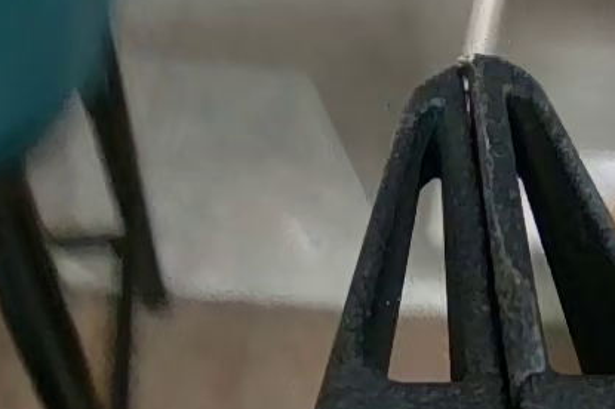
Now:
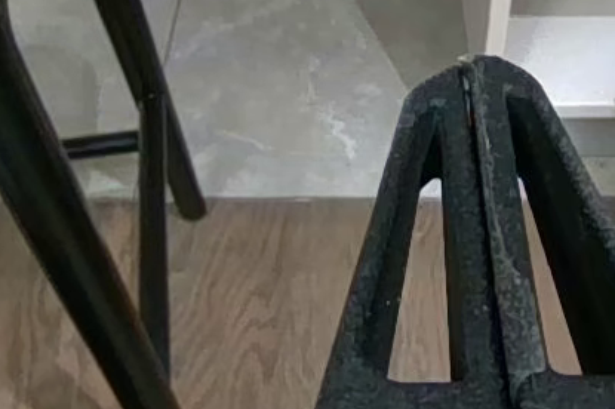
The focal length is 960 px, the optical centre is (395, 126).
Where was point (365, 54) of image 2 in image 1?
[331, 164]
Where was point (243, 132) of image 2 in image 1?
[210, 231]
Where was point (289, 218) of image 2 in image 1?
[248, 320]
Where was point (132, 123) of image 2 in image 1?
[108, 217]
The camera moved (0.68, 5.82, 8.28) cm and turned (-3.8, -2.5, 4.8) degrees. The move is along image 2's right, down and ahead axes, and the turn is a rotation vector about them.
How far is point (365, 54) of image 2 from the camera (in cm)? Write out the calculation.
In image 1: (331, 164)
Lens distortion: small
Corrected for the turn = (331, 164) rotated by (3.8, 2.5, -4.8) degrees = (374, 104)
Shift in y = 104 - 54 = 50 px
Pixels from centre = 104 - 126 = -22 px
Depth = (focal length * move down - pixels from centre * move ahead) / shift = (960 * 5.82 - (-22) * 8.28) / 50 = (5587.2 - (-182.16)) / 50 = 5769.36 / 50 = 115.4 cm
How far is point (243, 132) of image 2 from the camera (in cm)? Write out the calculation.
In image 1: (210, 231)
Lens distortion: small
Corrected for the turn = (210, 231) rotated by (3.8, 2.5, -4.8) degrees = (261, 180)
Shift in y = 180 - 132 = 48 px
Pixels from centre = 180 - 126 = 54 px
Depth = (focal length * move down - pixels from centre * move ahead) / shift = (960 * 5.82 - 54 * 8.28) / 48 = (5587.2 - 447.12) / 48 = 5140.08 / 48 = 107.1 cm
